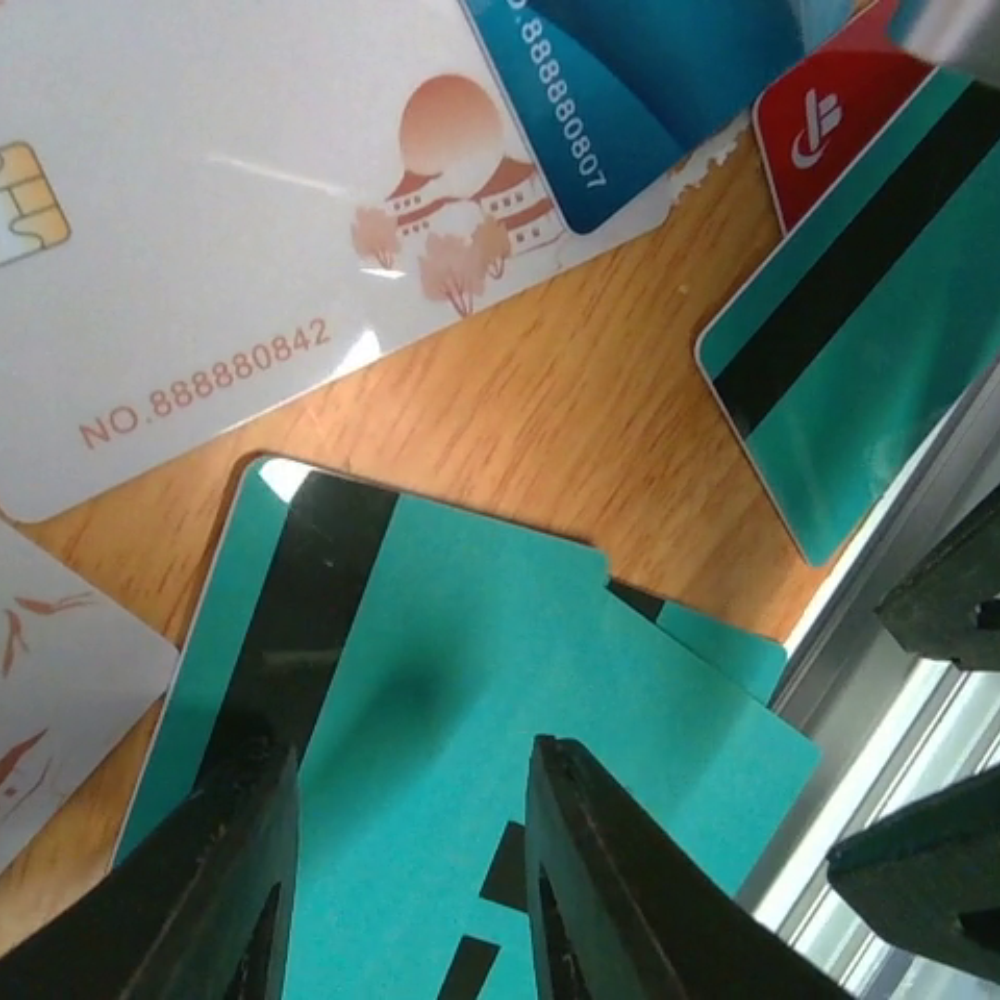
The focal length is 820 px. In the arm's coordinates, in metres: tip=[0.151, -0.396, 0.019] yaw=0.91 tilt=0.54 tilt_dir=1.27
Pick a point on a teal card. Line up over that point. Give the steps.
Teal card: at (457, 626)
Going straight down, the gripper lands at: (373, 739)
Gap right in the image ≈ 0.012 m
Gap up in the image ≈ 0.013 m
Image right, in the arm's axes = (cos(yaw), sin(yaw)) = (cos(0.91), sin(0.91)) = (0.614, 0.790)
Image up, in the arm's axes = (-sin(yaw), cos(yaw)) = (-0.790, 0.614)
Move = gap right × image right + gap up × image up = 0.012 × (0.614, 0.790) + 0.013 × (-0.790, 0.614) = (-0.003, 0.017) m
Target = tip + move = (0.151, -0.396) + (-0.003, 0.017) = (0.148, -0.379) m
Distance to move = √((-0.003)² + 0.017²) = 0.017 m
Lined up to begin with (within 0.02 m)? 0.017 < 0.02, so yes
